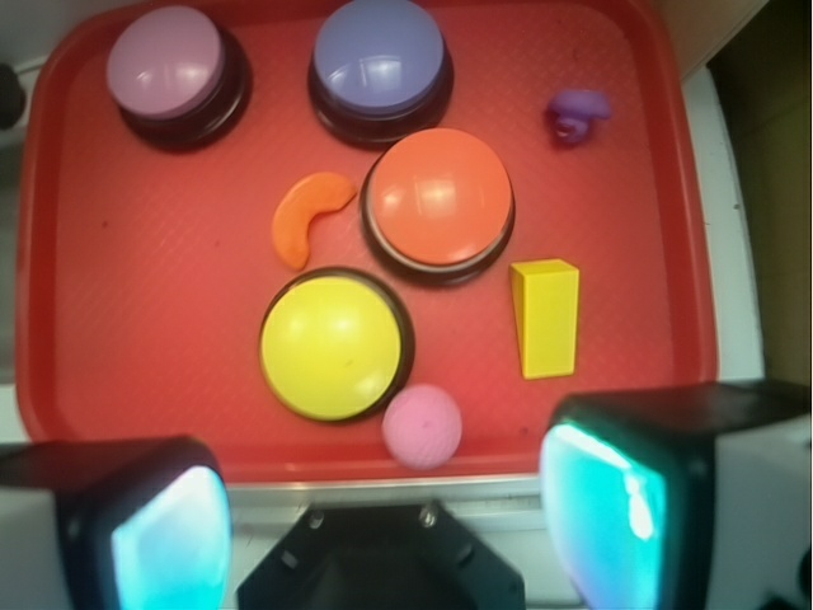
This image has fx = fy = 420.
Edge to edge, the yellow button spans 3.1 inches.
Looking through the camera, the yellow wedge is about 9.1 inches away.
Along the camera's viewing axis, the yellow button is 8.2 inches out.
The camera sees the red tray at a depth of 9.9 inches.
